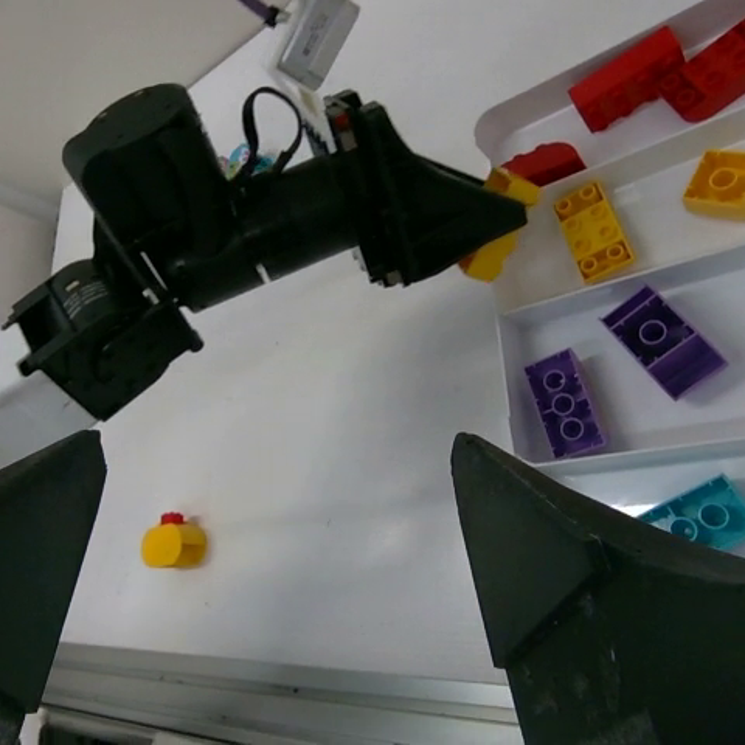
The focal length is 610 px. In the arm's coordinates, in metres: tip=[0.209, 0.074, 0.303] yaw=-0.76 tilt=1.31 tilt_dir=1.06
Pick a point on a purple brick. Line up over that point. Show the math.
Purple brick: pixel (663, 342)
Spot straight below the gripper: (629, 527)
Offset right in the picture ≈ 0.043 m
Offset up in the picture ≈ 0.089 m
Picture right, in the arm's axes = (cos(yaw), sin(yaw)) = (cos(-0.76), sin(-0.76)) = (0.725, -0.689)
Picture up, in the arm's axes = (-sin(yaw), cos(yaw)) = (0.689, 0.725)
Move = offset right × picture right + offset up × picture up = 0.043 × (0.725, -0.689) + 0.089 × (0.689, 0.725) = (0.092, 0.035) m
Target = tip + move = (0.209, 0.074) + (0.092, 0.035) = (0.301, 0.109) m
Length of the move = √(0.092² + 0.035²) = 0.098 m
Lined up before moving (within 0.02 m)? 0.098 ≥ 0.02, so no
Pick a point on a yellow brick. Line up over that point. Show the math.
Yellow brick: pixel (728, 182)
Spot straight below the gripper: (629, 527)
Offset right in the picture ≈ 0.087 m
Offset up in the picture ≈ 0.182 m
Picture right, in the arm's axes = (cos(yaw), sin(yaw)) = (cos(-0.76), sin(-0.76)) = (0.725, -0.689)
Picture up, in the arm's axes = (-sin(yaw), cos(yaw)) = (0.689, 0.725)
Move = offset right × picture right + offset up × picture up = 0.087 × (0.725, -0.689) + 0.182 × (0.689, 0.725) = (0.188, 0.072) m
Target = tip + move = (0.209, 0.074) + (0.188, 0.072) = (0.397, 0.146) m
Length of the move = √(0.188² + 0.072²) = 0.201 m
Lined up before moving (within 0.02 m)? 0.201 ≥ 0.02, so no
